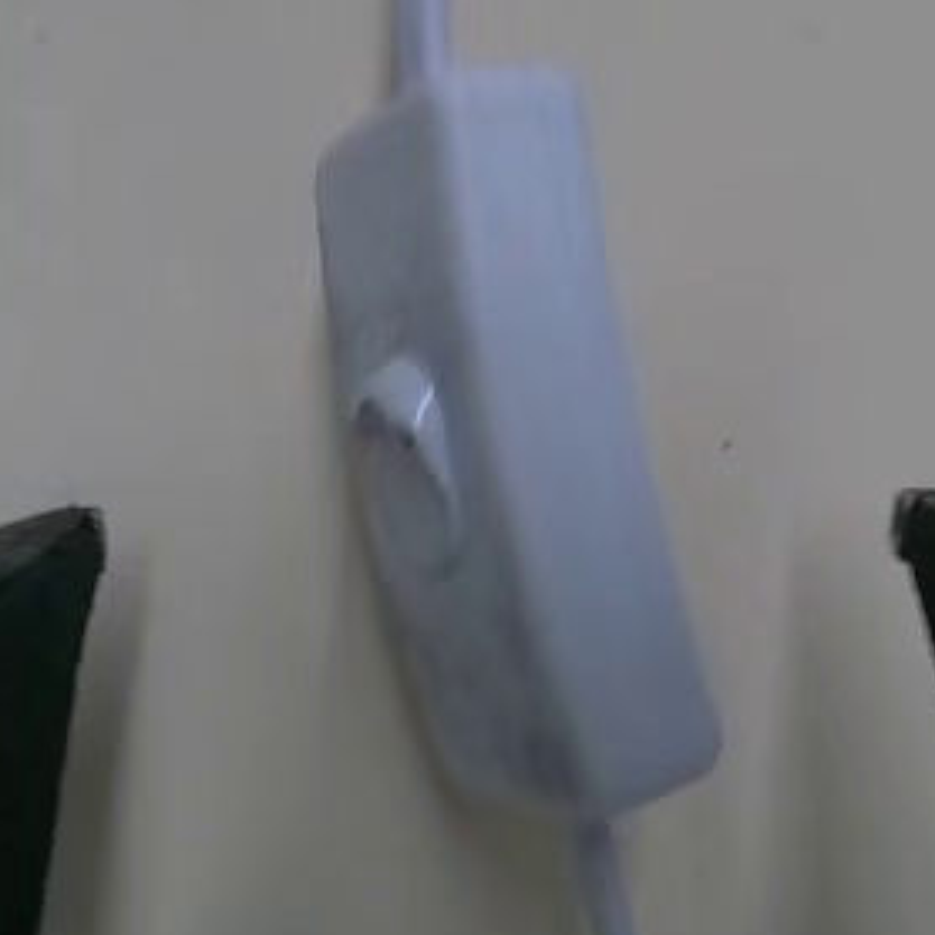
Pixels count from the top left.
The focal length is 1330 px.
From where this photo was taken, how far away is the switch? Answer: 96 mm.
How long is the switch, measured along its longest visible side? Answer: 56 mm.
